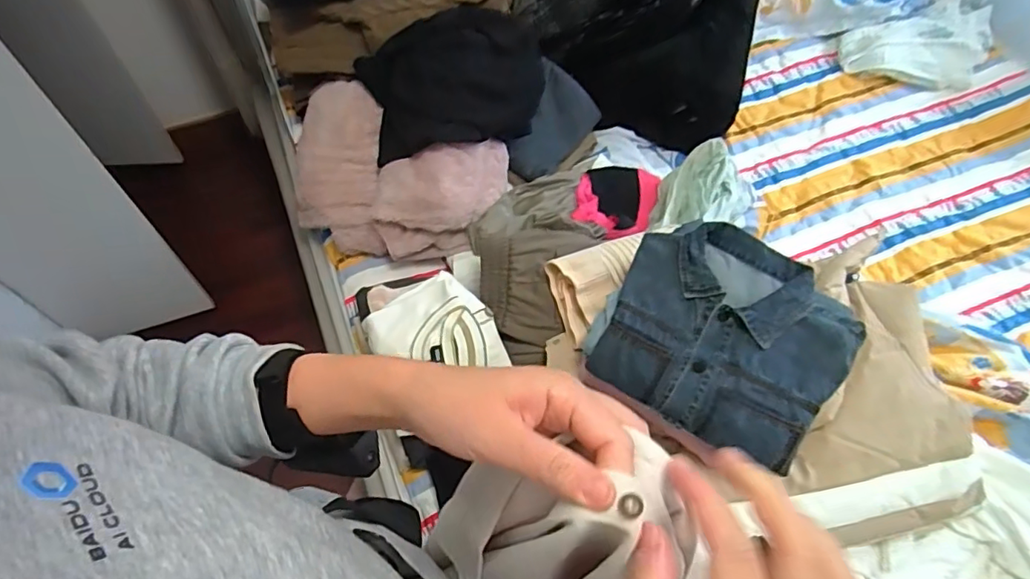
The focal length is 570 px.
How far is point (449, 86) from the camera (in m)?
1.07
